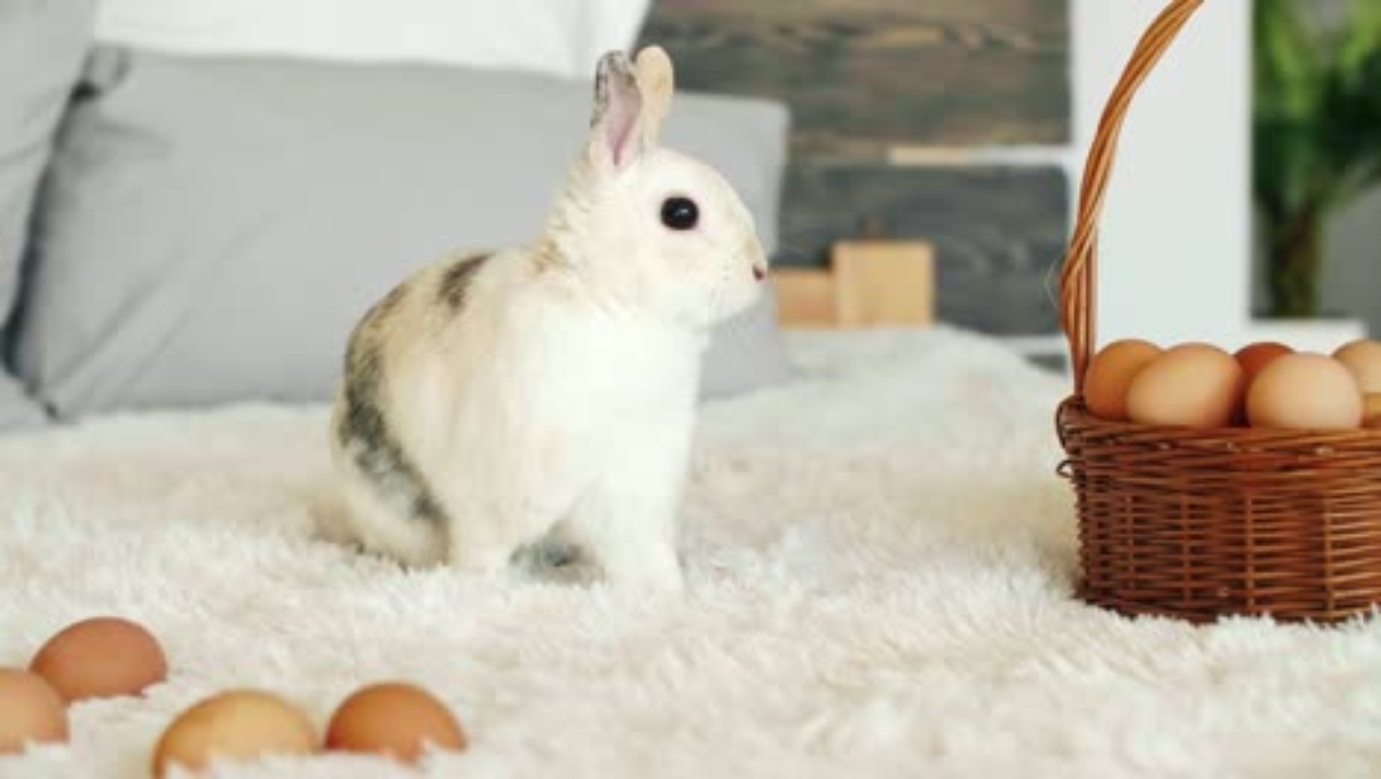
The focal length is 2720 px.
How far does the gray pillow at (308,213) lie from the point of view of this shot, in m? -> It's 1.902 meters away.
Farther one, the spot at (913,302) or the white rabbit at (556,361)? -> It's the spot at (913,302).
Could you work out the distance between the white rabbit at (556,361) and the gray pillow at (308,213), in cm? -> I'd say 69.3 centimeters.
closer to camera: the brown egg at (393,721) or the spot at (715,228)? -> I'd say the brown egg at (393,721).
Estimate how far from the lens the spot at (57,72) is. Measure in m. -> Somewhere near 1.906 meters.
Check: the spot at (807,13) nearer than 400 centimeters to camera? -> Yes
